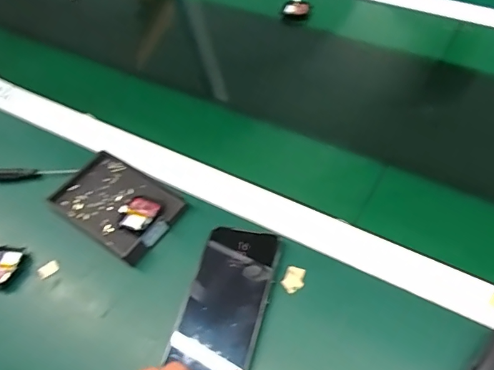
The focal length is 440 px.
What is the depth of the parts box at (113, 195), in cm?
50.2
